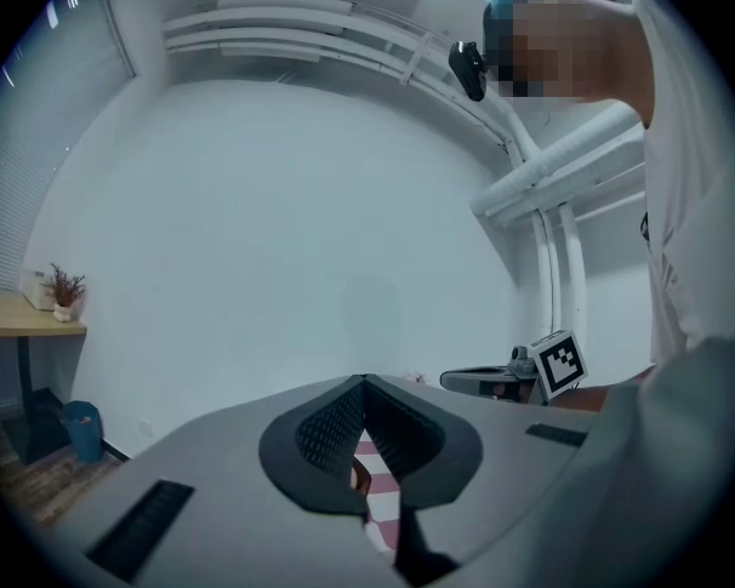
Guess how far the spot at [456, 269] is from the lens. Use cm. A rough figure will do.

100 centimetres

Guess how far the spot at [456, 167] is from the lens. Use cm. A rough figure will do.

114 centimetres

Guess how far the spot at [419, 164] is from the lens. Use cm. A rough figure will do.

101 centimetres

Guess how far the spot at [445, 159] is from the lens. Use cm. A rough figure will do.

111 centimetres

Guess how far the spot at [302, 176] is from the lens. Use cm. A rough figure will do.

77 centimetres

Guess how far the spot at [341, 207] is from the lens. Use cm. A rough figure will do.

81 centimetres

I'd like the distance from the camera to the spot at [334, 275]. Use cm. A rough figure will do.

77 centimetres

